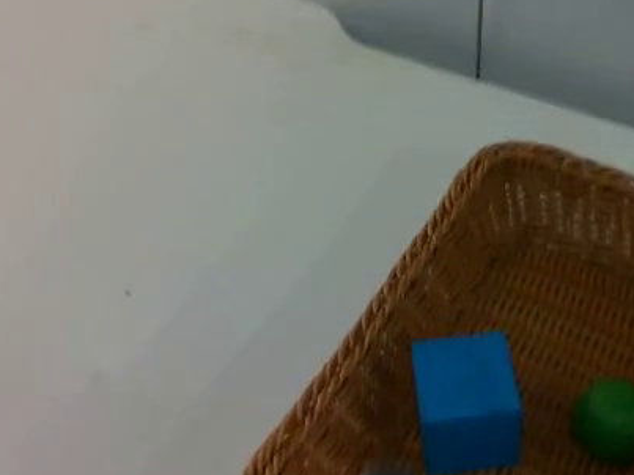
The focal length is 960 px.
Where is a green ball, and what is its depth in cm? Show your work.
Location: (614, 420)
Endpoints: (615, 378), (615, 464)
Apparent size = 464 − 378 = 86 px
Actual size ≈ 4.4 cm
Distance from the camera = focal length × actual size ÷ apparent size = 960 × 4.4 ÷ 86 = 49.1 cm
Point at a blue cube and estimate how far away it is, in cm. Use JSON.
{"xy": [466, 401], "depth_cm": 46.6}
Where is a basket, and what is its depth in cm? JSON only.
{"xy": [565, 323], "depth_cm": 56.9}
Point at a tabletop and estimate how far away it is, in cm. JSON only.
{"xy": [150, 180], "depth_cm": 65.1}
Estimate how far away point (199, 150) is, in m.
0.67
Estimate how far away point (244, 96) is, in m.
0.70
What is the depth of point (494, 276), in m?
0.59
